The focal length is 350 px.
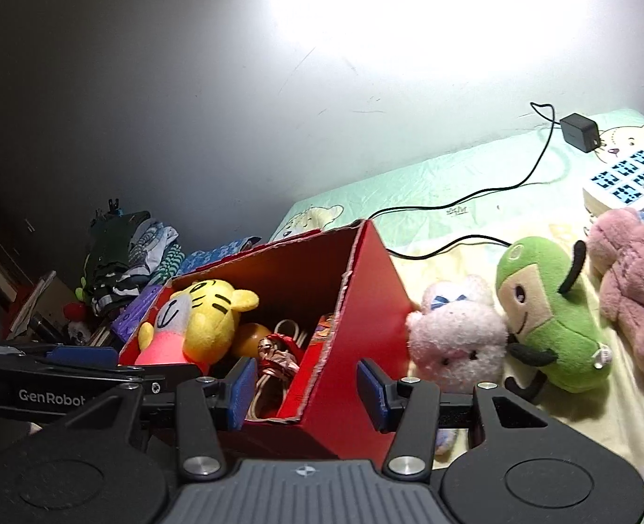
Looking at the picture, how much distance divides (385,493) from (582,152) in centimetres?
57.2

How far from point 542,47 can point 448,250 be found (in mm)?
413

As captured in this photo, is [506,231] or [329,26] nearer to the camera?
[506,231]

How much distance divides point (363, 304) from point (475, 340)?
89 mm

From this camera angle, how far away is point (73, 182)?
101.6 centimetres

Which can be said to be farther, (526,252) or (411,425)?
(526,252)

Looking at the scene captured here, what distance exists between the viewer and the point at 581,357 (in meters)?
0.185

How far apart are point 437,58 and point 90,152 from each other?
0.999 meters

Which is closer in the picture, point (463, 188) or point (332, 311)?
point (332, 311)

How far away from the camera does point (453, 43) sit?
0.482 metres

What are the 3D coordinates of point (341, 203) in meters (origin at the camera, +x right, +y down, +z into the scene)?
(0.039, -0.114, 0.678)

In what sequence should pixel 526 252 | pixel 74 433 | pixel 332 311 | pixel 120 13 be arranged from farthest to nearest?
pixel 120 13, pixel 332 311, pixel 526 252, pixel 74 433

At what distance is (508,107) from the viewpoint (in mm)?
522

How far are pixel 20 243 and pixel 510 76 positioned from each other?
95.37 inches

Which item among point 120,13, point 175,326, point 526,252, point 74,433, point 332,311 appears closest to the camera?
point 74,433

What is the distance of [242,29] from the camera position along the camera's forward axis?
56.0 centimetres

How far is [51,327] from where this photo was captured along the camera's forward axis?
0.866 metres

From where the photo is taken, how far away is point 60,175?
1015 millimetres

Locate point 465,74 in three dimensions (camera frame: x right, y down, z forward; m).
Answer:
(0.251, -0.327, 0.512)

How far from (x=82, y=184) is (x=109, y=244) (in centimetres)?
42.8

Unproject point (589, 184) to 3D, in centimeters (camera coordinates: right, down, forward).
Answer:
(31.3, -9.4, 31.5)

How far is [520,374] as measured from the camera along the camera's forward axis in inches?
9.77

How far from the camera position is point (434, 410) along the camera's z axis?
77mm
